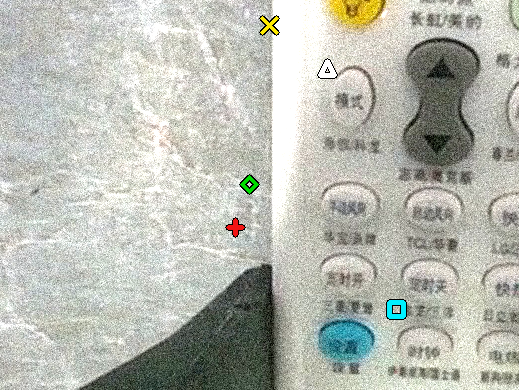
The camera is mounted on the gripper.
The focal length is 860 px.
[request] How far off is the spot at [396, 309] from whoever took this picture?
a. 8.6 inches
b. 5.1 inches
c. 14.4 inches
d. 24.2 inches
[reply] b
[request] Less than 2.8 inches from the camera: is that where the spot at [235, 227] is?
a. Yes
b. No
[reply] b
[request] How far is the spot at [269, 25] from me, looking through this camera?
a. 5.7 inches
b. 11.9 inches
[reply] a
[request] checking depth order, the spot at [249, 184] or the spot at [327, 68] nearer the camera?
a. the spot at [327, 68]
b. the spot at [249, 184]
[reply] a
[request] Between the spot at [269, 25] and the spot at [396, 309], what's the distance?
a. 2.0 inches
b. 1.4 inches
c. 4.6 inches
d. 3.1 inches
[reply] a
